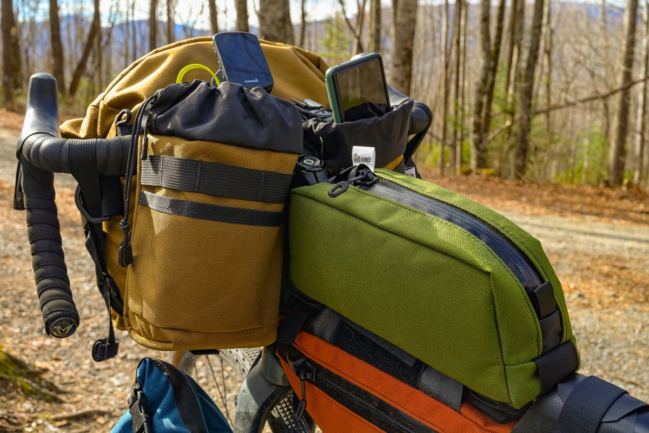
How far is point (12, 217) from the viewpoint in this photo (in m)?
6.40

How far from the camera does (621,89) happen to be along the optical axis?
10.6m

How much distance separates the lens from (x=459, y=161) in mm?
15414

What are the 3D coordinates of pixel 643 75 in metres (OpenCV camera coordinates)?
(8.81, -3.89, 14.39)

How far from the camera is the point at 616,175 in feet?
39.4

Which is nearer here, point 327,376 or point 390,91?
point 327,376

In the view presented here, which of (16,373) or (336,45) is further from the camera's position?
(336,45)

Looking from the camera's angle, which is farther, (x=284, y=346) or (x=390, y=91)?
(x=390, y=91)

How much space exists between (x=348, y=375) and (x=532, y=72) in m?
13.1

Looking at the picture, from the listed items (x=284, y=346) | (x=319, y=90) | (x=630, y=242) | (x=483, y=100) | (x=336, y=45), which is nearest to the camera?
(x=284, y=346)

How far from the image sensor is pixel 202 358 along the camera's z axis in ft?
10.5

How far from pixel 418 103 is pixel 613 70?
2989 cm

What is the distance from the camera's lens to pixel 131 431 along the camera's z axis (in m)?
1.31

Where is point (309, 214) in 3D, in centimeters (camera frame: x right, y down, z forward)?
(-4, -1, 124)

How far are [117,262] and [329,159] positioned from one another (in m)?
0.67

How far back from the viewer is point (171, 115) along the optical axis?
1.21 metres

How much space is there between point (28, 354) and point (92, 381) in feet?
1.59

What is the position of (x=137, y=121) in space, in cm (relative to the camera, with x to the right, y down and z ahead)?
(-45, -23, 125)

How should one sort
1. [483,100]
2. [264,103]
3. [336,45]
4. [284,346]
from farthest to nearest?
[336,45]
[483,100]
[284,346]
[264,103]

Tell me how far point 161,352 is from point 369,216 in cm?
302

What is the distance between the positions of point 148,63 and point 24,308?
3.12m

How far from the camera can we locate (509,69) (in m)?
16.2

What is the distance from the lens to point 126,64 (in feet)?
123
